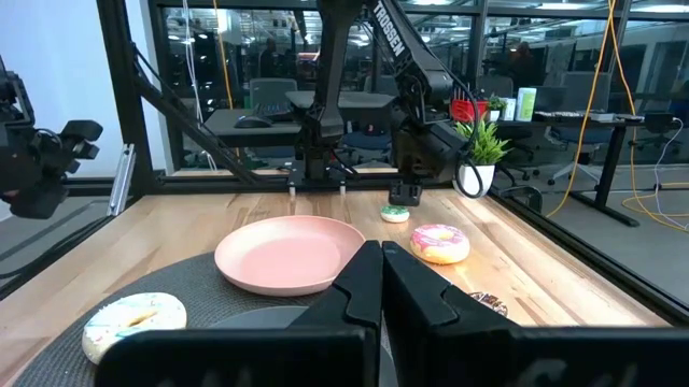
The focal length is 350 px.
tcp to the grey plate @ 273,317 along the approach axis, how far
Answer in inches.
8 inches.
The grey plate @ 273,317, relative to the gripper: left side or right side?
Left.
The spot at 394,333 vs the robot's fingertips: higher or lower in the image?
Lower.
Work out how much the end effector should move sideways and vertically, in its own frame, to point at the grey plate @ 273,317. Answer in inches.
Left: 3 inches, down: 8 inches.
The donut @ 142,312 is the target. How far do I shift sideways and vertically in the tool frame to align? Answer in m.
Left: 0.21 metres, down: 0.17 metres.
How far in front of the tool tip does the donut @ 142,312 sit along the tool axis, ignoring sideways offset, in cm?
18 centimetres.
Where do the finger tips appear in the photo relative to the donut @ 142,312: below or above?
Above.
